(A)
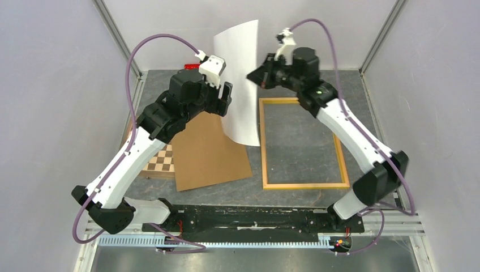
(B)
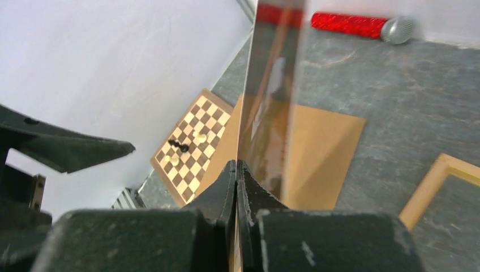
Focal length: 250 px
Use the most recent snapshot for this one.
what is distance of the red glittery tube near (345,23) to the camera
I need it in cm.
Roughly 55.1 centimeters from the viewpoint.
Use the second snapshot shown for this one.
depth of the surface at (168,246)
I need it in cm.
Estimated at 3.1 centimeters.
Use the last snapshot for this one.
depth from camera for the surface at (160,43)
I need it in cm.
68.5 centimeters or so.
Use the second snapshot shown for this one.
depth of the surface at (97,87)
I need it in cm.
Roughly 63.4 centimeters from the viewpoint.
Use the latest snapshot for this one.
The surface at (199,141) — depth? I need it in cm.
The depth is 67.2 centimeters.
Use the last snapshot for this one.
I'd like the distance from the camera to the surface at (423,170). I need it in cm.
Depth: 39.5 centimeters.
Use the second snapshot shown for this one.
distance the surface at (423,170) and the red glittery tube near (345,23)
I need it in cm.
That's roughly 35.3 centimeters.
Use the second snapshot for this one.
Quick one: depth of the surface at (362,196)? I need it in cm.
42.8 centimeters or so.
